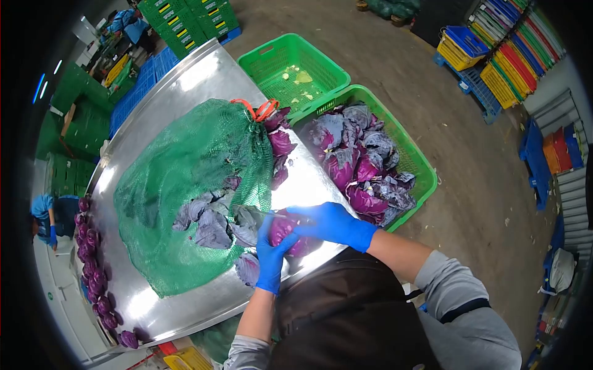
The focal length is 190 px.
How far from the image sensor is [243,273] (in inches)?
19.82

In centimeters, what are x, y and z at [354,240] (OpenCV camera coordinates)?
(8.2, 10.5, 35.7)

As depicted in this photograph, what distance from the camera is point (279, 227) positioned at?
409 mm

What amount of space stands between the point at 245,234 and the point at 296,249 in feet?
0.592

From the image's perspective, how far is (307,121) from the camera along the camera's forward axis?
79.4cm

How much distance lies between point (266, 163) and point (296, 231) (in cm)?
21.2

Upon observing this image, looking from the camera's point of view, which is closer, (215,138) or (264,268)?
(264,268)

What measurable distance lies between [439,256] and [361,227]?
0.555ft

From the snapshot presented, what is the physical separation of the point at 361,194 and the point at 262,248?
0.414 m

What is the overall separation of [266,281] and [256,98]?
1.915 ft

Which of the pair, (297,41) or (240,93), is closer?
(240,93)

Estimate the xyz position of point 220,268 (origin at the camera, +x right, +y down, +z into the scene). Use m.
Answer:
(-0.283, 0.252, 0.499)

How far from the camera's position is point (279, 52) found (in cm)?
107.4

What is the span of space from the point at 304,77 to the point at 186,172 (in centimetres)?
106.0

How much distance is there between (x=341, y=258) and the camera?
1.486 feet

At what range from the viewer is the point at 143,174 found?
489mm

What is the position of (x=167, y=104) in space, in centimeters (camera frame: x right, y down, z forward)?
(-70.2, -40.0, 65.5)

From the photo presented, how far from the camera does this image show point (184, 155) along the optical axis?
1.802 feet

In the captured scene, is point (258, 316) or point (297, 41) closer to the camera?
point (258, 316)

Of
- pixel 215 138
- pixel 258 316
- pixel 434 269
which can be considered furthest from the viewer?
pixel 215 138

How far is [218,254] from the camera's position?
0.502m

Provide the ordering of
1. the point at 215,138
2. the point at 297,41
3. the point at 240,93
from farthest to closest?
the point at 297,41, the point at 240,93, the point at 215,138

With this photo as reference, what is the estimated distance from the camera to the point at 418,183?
908mm
